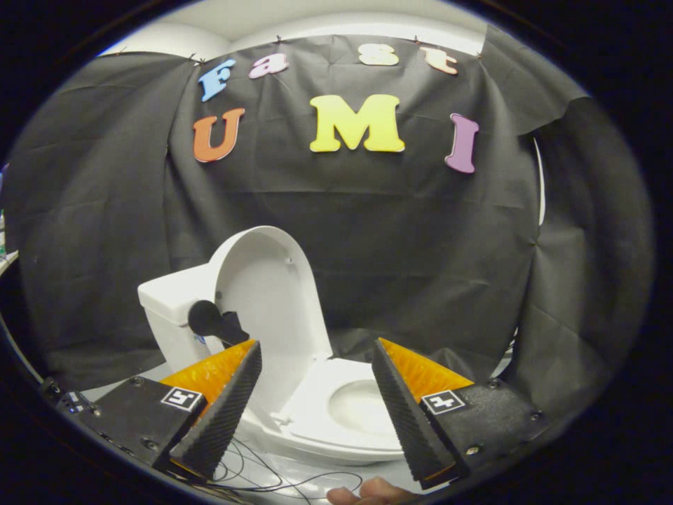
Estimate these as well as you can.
Length of the straight line joining the white tank located at (173, 309) and the seat located at (318, 400)?
A: 15.5 centimeters B: 40.8 centimeters C: 25.1 centimeters D: 66.0 centimeters
B: 40.8 centimeters
Relative to the camera, is the seat located at (318, 400) nearer than the white tank located at (173, 309)?
A: Yes B: No
B: No
Say the depth of point (432, 128).
A: 76.4 centimeters B: 129.4 centimeters
A: 76.4 centimeters
Is point (440, 298) further away from the camera than point (310, 102)?
A: Yes B: No
A: Yes
Nearer to camera: point (178, 379), or point (268, 182)?
A: point (178, 379) B: point (268, 182)
A: point (178, 379)
Distance of point (440, 298) relative to point (268, 182)?
A: 44.3 centimeters B: 102.7 centimeters C: 156.2 centimeters D: 67.5 centimeters
B: 102.7 centimeters
